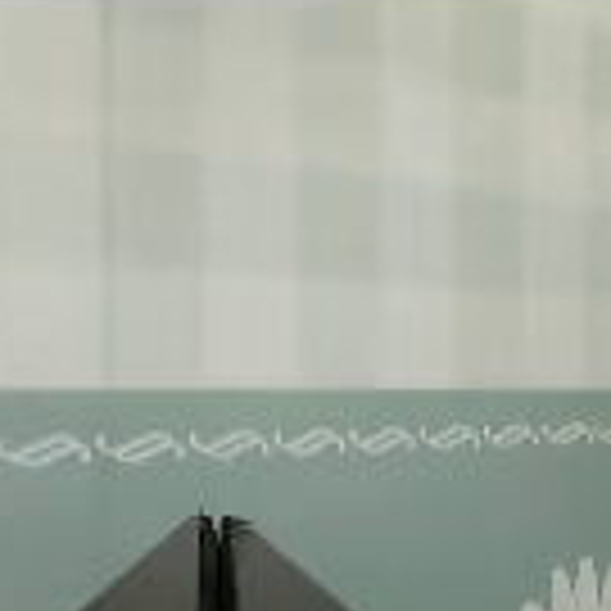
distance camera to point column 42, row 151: 0.337 m
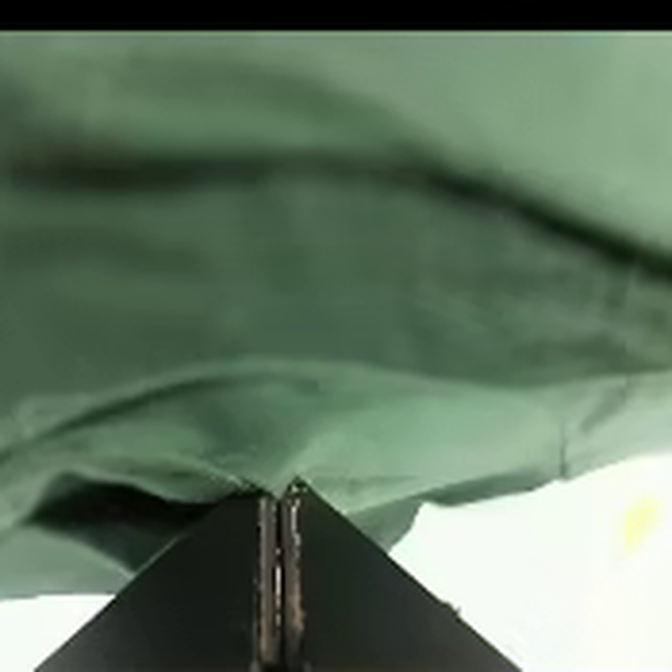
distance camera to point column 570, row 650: 0.496 m
